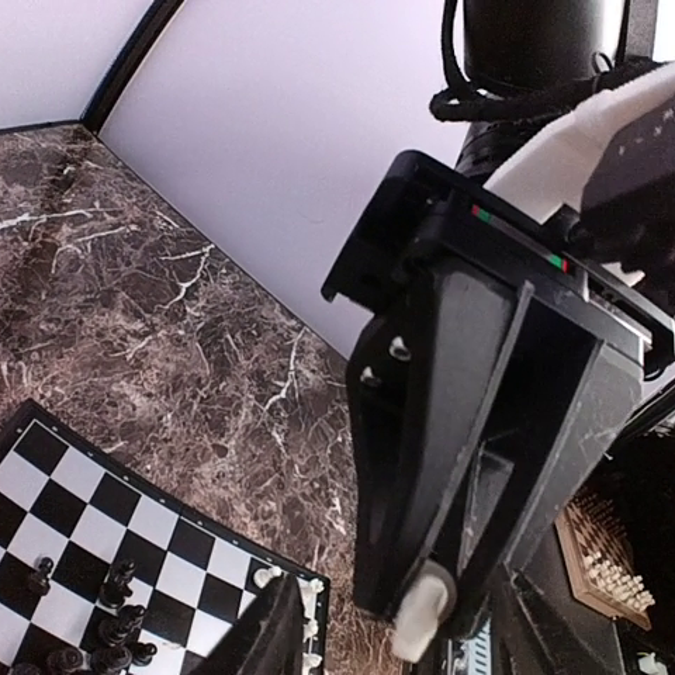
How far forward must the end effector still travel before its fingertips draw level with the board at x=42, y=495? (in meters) 0.119 meters.
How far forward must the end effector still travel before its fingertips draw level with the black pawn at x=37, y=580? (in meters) 0.062 meters.
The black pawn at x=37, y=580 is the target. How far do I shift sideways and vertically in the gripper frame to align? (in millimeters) Left 198 millimeters, then down 116 millimeters.
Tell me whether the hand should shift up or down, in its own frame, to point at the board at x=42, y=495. Down.
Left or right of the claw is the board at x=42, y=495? Left.
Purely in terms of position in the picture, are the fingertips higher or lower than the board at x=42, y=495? Lower.
